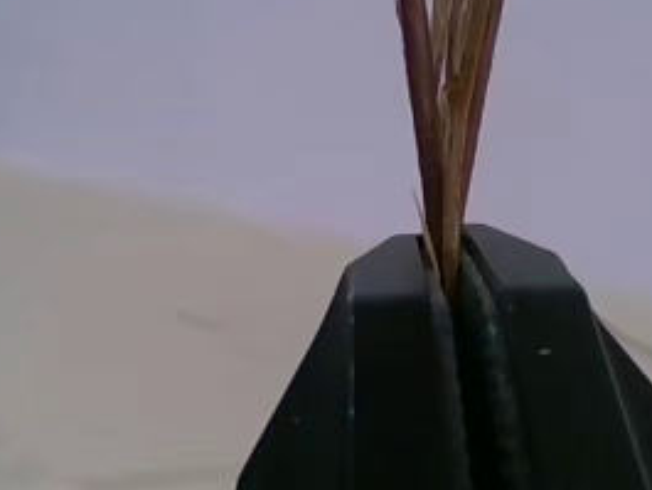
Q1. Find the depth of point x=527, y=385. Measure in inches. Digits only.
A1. 2.7

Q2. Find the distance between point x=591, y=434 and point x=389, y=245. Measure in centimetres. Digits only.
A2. 3.2

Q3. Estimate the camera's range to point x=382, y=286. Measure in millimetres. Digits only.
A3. 81

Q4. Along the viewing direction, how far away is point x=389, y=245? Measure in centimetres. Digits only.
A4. 9.2

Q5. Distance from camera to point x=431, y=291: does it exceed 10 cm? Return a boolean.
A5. False

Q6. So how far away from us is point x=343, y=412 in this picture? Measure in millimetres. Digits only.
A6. 70

